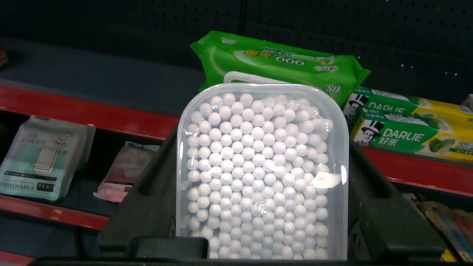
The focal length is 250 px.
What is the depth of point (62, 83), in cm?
38.9
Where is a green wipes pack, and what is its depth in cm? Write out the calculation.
Pixel: (242, 59)
Edge pixels: (201, 60), (364, 78)
Size in pixels = √((364 − 201)² + (78 − 60)²) = 164 px
True size ≈ 19.4 cm
Depth = focal length × true size ÷ size in pixels = 250 × 19.4 ÷ 164 = 29.6 cm
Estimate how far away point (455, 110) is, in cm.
37.2
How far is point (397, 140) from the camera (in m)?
0.34
